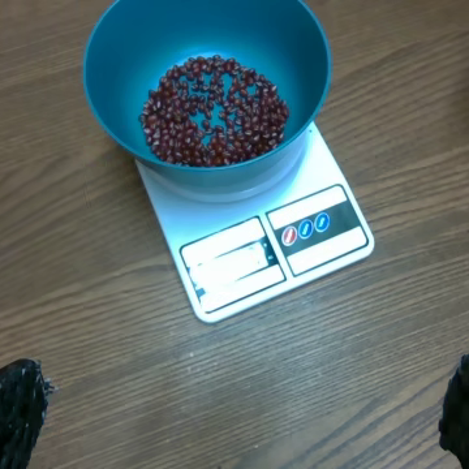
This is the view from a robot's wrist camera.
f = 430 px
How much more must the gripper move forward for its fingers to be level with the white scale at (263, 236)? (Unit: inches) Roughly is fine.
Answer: Around 9 in to go.
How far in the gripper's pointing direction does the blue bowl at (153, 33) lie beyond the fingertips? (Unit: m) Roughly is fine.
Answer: The blue bowl at (153, 33): 0.30 m.
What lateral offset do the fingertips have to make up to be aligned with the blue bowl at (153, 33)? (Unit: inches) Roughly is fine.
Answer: From here, 3 in to the left.
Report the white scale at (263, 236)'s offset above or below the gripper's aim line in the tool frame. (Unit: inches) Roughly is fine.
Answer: It's 3 in down in the gripper's frame.
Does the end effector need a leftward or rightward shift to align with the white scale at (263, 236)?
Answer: Should be right.
